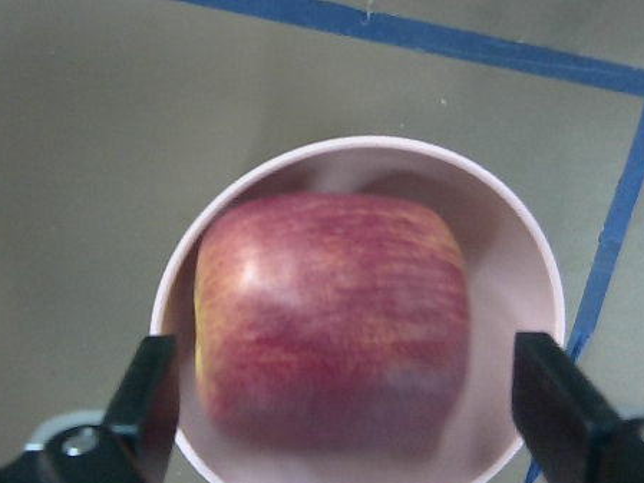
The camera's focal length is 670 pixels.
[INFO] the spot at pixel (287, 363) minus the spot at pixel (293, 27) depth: -0.046 metres.
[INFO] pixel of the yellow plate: Not in this picture.
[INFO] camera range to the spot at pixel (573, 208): 0.261 metres.
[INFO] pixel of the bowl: (499, 265)
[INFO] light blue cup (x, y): Not found.
